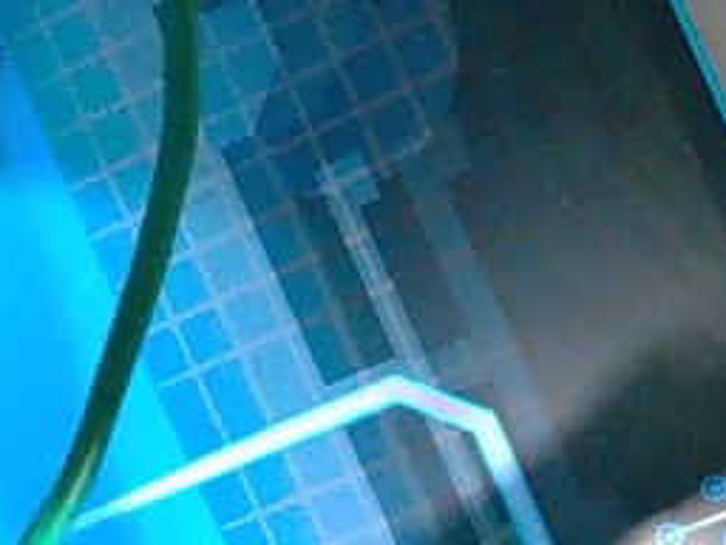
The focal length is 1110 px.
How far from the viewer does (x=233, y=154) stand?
2.450ft

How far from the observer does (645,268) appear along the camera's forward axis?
2.345ft

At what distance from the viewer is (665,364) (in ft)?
2.352

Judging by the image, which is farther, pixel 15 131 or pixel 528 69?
pixel 15 131

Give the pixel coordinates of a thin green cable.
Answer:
[177, 134]

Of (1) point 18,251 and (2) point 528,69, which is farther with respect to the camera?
(1) point 18,251

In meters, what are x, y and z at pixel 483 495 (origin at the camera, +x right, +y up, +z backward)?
(0.079, -0.147, -0.738)

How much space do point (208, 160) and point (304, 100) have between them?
0.252 feet

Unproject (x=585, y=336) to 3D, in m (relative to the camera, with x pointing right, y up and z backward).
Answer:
(0.143, -0.041, -0.722)

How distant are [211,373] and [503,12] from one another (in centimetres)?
30.7

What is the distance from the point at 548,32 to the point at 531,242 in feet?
0.440

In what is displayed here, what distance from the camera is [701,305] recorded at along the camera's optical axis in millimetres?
712

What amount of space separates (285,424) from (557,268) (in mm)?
209

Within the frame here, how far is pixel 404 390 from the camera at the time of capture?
741 millimetres

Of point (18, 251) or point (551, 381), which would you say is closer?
point (551, 381)

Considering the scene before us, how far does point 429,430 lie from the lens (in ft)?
2.428

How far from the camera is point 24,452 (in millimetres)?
783

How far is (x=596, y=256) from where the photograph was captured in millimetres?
718
